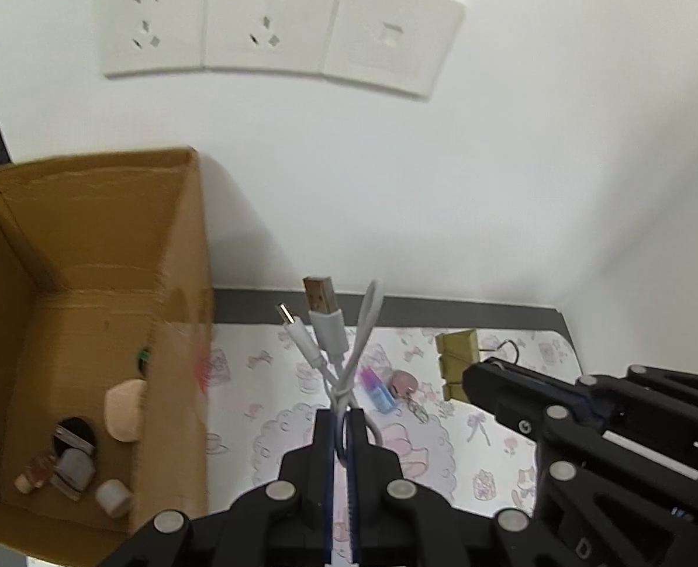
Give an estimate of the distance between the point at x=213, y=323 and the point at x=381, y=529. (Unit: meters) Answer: Best guess: 0.34 m.
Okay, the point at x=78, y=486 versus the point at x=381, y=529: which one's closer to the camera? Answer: The point at x=381, y=529, by the look of it.
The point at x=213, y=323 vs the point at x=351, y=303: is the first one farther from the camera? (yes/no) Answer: no
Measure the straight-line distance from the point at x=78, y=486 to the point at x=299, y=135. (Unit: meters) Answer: I get 0.37 m.
